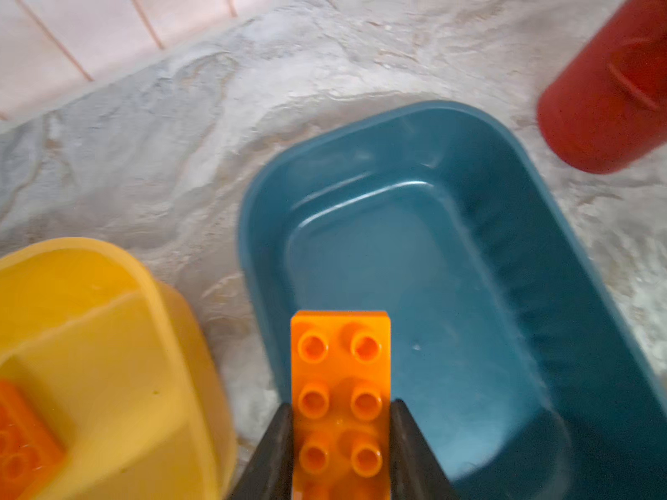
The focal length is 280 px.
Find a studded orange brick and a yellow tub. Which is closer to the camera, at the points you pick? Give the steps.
Studded orange brick: pixel (338, 342), depth ≈ 8.9 cm
Yellow tub: pixel (66, 321), depth ≈ 17.9 cm
Compare the depths: 8.9 < 17.9
Answer: studded orange brick
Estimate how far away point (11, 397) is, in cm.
16.3
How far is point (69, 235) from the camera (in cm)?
20.3
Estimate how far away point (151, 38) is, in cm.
26.1
